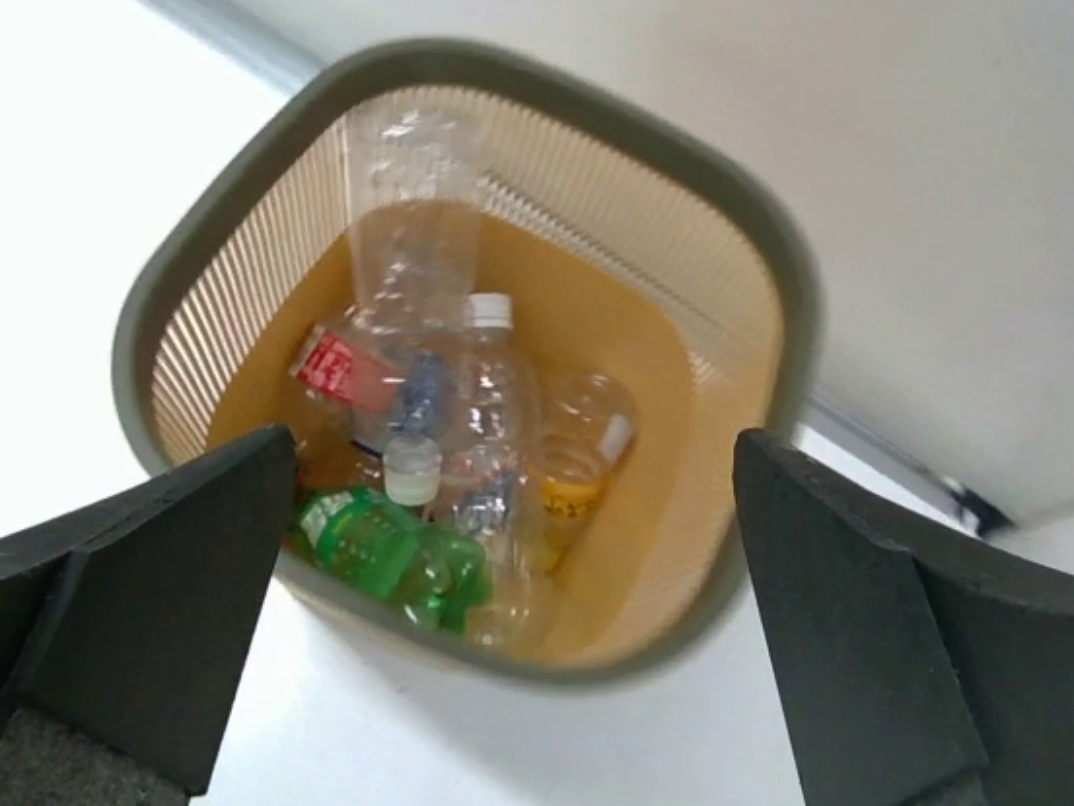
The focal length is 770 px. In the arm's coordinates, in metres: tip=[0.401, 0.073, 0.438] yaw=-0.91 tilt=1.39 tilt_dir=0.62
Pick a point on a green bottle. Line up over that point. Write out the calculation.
Green bottle: pixel (427, 569)
Where the gripper would land: (392, 674)
Gap right in the image ≈ 0.007 m
Gap up in the image ≈ 0.038 m
Image right, in the arm's axes = (cos(yaw), sin(yaw)) = (cos(-0.91), sin(-0.91)) = (0.614, -0.790)
Image up, in the arm's axes = (-sin(yaw), cos(yaw)) = (0.790, 0.614)
Move = gap right × image right + gap up × image up = 0.007 × (0.614, -0.790) + 0.038 × (0.790, 0.614) = (0.034, 0.018) m
Goal = tip + move = (0.401, 0.073) + (0.034, 0.018) = (0.435, 0.091) m
Distance to move = √(0.034² + 0.018²) = 0.038 m
Already lined up (within 0.02 m)? 0.038 ≥ 0.02, so no
